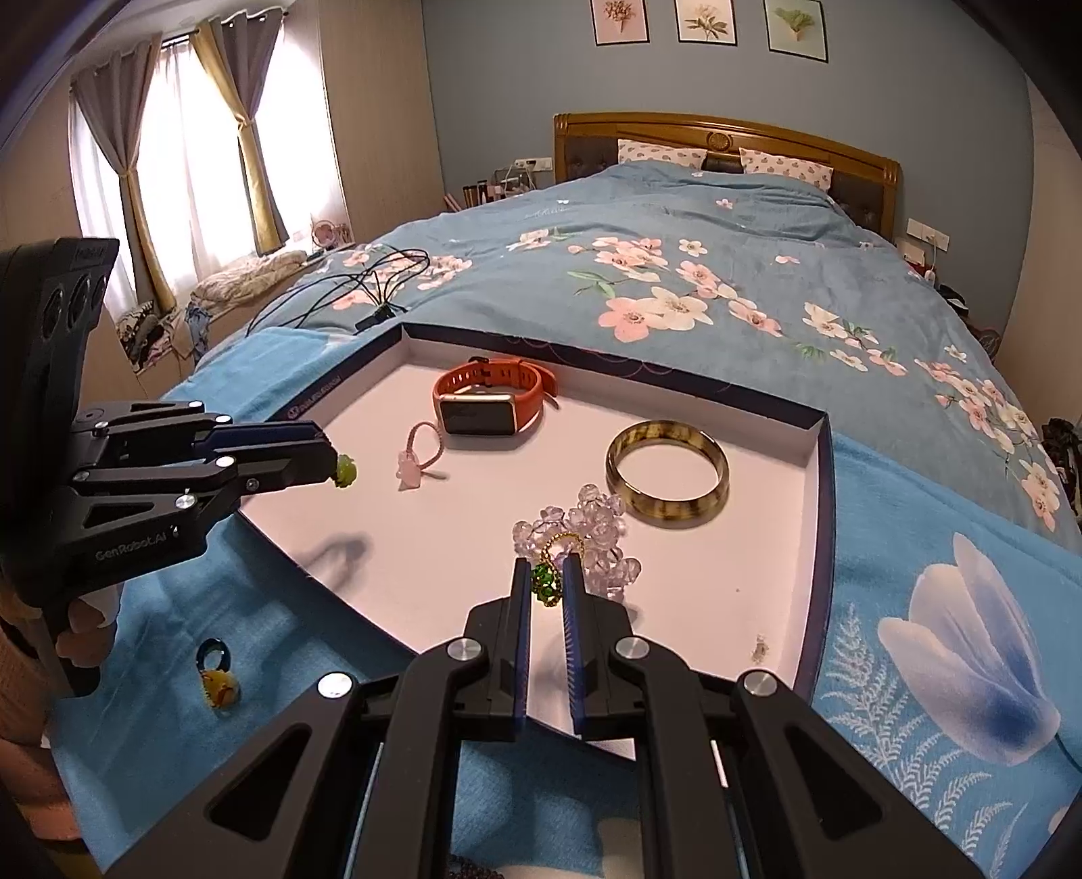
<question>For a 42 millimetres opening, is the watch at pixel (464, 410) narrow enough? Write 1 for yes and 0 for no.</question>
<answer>0</answer>
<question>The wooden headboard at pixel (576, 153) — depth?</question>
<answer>around 1767 millimetres</answer>
